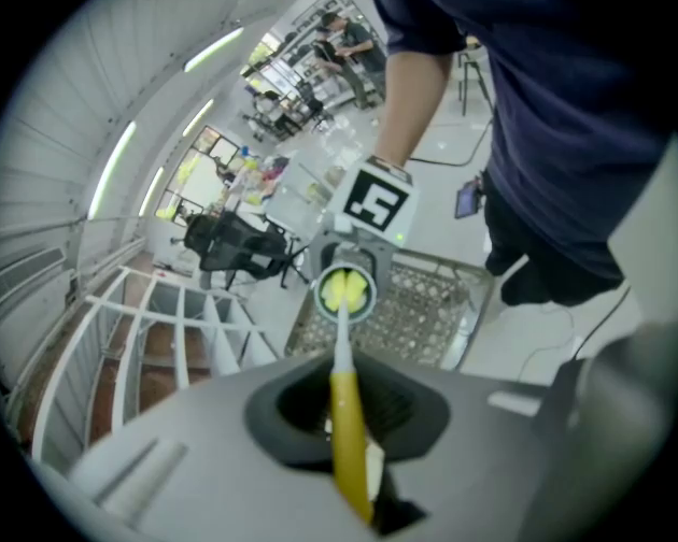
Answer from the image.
Q: Any idea how far the cup at column 318, row 294 is from point column 269, row 310?
A: Point column 269, row 310 lies at a distance from the cup at column 318, row 294 of about 201.5 centimeters.
Q: Guess how far the cup at column 318, row 294 is from the lens.
A: The range from the camera to the cup at column 318, row 294 is 20.6 centimeters.
Q: From where the camera stands, is point column 417, row 288 or point column 269, row 310 closer?
A: Of the two, point column 417, row 288 and point column 269, row 310, the one nearest the camera is point column 417, row 288.
